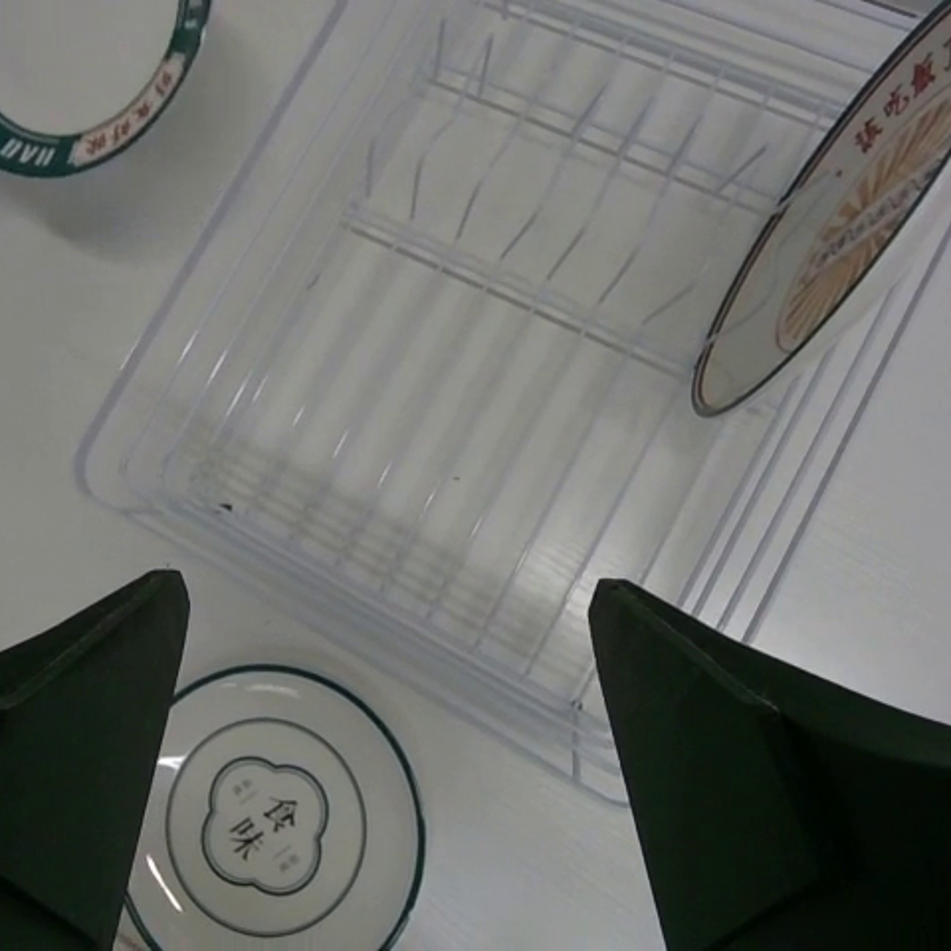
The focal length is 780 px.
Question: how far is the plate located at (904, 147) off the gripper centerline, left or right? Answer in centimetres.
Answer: right 21.8 centimeters

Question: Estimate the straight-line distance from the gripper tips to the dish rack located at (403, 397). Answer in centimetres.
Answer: 32.8 centimeters

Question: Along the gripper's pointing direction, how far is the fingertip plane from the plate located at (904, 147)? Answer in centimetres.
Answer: 23.5 centimeters

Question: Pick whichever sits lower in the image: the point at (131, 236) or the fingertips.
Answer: the fingertips

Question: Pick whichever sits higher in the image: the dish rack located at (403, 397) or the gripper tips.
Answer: the dish rack located at (403, 397)

